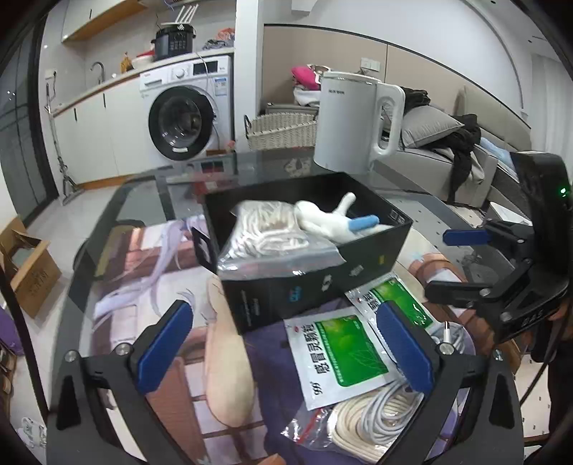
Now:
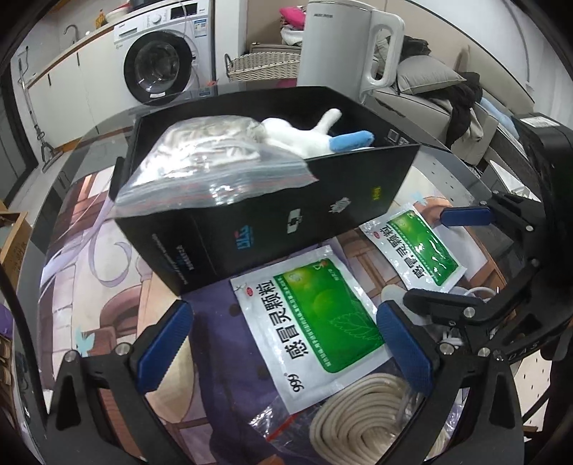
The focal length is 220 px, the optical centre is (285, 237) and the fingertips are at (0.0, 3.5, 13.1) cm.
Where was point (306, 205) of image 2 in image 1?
[336, 273]
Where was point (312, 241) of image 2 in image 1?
[336, 295]
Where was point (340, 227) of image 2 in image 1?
[356, 285]
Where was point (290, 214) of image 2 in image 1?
[325, 278]
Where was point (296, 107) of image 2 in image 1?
[319, 189]
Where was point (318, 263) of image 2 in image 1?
[347, 317]
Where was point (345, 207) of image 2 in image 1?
[360, 271]
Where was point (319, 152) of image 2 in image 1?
[342, 233]
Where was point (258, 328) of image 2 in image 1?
[298, 354]
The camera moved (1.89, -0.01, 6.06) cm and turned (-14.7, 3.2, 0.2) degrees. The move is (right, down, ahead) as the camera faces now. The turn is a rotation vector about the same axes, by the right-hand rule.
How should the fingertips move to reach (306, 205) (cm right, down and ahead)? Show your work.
Same point in image 1: (336, 273)
Lens distortion: too large to triangulate
Depth by eye ≈ 11.3 cm
Right of the camera = (x - centre x) * depth / focal length = (306 - 285) * 11.3 / 220 = 1.1 cm
Down from the camera = (y - centre y) * depth / focal length = (205 - 237) * 11.3 / 220 = -1.6 cm
Offset = (right, down, depth) - fingertips = (1.1, -1.6, 11.3) - (0.0, 3.5, 13.1) = (1.1, -5.1, -1.8) cm
Between the fingers? no
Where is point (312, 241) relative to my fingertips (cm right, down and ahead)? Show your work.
Same point in image 1: (336, 295)
Lens distortion: too large to triangulate
Depth by eye ≈ 14.8 cm
Right of the camera = (x - centre x) * depth / focal length = (312 - 285) * 14.8 / 220 = 1.8 cm
Down from the camera = (y - centre y) * depth / focal length = (241 - 237) * 14.8 / 220 = 0.3 cm
Offset = (right, down, depth) - fingertips = (1.8, 0.3, 14.8) - (0.0, 3.5, 13.1) = (1.8, -3.2, 1.7) cm
Between the fingers? no
